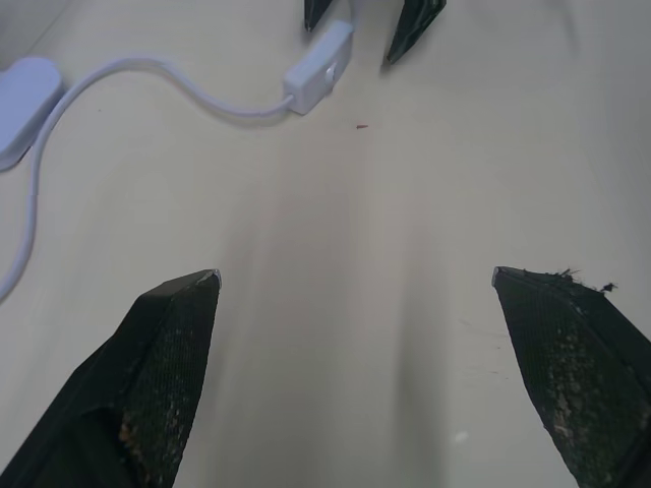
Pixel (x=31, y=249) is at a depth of 19cm.
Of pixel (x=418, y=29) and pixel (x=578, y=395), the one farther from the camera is pixel (x=418, y=29).
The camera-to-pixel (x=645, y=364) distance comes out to 6cm.
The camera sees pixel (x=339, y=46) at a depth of 23cm.
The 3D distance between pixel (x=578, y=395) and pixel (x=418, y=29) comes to 21cm.
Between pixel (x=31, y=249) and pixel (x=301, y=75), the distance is 16cm.
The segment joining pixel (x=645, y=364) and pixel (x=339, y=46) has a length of 22cm.
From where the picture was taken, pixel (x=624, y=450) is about 6cm away.
